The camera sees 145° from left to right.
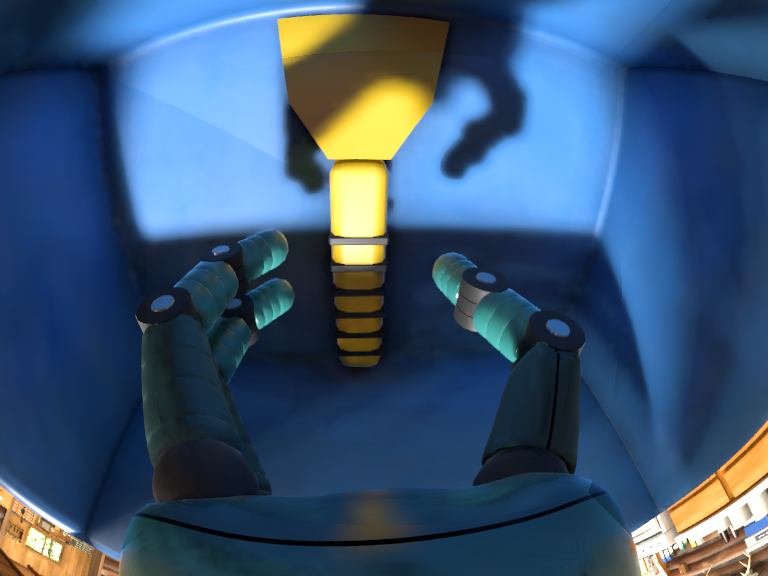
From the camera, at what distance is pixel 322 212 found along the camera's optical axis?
17.0 centimetres

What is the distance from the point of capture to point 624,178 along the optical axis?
0.504 feet

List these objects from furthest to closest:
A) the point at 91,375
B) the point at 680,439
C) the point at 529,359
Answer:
the point at 91,375 → the point at 680,439 → the point at 529,359

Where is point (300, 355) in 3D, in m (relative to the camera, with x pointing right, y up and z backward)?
(-0.065, -0.053, -0.226)

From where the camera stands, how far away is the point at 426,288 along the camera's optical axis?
0.204m

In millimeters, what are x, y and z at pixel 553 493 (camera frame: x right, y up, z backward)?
(25, -30, -32)

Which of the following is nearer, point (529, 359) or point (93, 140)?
point (529, 359)

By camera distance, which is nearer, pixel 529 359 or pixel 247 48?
pixel 529 359

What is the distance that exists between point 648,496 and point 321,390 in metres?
0.245

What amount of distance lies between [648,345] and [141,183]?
0.345 m

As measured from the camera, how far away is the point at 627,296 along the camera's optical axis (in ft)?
0.531

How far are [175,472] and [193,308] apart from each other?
49mm

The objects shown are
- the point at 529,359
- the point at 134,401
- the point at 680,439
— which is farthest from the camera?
the point at 134,401

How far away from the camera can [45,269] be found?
91mm

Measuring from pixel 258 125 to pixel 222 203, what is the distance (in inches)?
2.05

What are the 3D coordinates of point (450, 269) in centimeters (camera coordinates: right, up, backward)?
(2.6, 0.7, -11.8)

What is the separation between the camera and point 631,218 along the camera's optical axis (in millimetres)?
153

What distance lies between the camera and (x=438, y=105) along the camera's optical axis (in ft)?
0.467

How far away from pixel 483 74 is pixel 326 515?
0.190m

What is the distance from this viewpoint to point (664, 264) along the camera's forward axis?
0.128 metres

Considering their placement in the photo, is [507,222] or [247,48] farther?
[507,222]

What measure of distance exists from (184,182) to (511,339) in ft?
0.628

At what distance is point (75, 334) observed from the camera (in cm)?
11.4
